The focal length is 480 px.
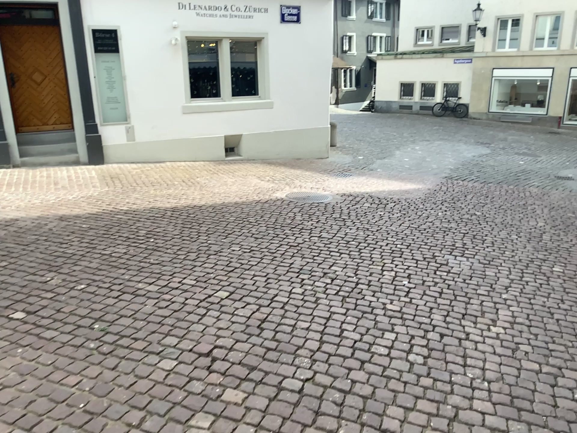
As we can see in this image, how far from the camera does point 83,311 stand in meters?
3.20

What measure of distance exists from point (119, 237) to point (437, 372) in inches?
137

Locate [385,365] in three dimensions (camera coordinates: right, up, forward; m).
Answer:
(0.58, -0.85, 2.74)

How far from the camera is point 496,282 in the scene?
4148mm

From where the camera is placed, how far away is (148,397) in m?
2.34

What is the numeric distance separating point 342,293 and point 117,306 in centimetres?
167

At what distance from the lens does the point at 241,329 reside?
3078 mm

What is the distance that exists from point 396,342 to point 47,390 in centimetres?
198

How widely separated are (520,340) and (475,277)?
1161mm

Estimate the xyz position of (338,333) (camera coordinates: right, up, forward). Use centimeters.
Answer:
(35, -75, 308)

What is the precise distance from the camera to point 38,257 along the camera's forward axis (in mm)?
4250

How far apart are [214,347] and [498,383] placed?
1612 mm

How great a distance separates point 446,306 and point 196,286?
191 cm

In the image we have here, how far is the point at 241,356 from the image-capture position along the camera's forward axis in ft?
9.06

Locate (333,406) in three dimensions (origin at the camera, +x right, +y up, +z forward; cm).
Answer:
(25, -93, 236)

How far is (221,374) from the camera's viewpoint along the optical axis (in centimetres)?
257

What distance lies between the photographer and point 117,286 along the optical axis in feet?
12.0

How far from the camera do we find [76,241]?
4.75 meters
